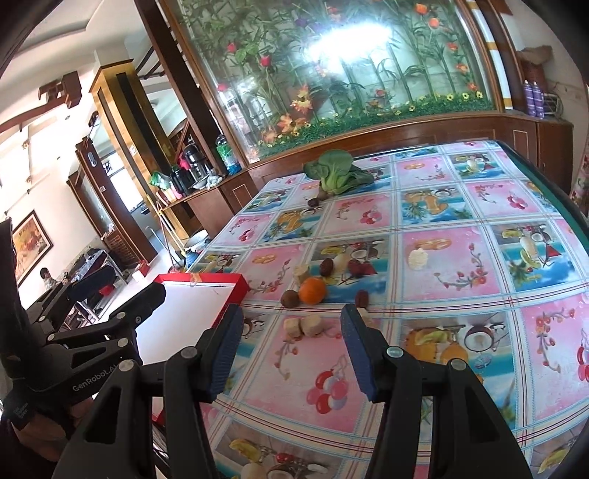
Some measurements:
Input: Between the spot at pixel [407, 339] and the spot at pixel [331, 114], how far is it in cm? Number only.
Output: 130.0
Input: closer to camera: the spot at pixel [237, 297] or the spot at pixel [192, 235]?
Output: spot at pixel [237, 297]
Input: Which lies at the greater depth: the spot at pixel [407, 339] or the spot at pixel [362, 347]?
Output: spot at pixel [407, 339]
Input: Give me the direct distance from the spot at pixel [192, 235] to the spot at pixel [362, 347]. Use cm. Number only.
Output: 219.9
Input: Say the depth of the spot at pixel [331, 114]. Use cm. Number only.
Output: 114.1
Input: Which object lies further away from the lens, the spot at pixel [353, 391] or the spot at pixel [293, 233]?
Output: spot at pixel [293, 233]
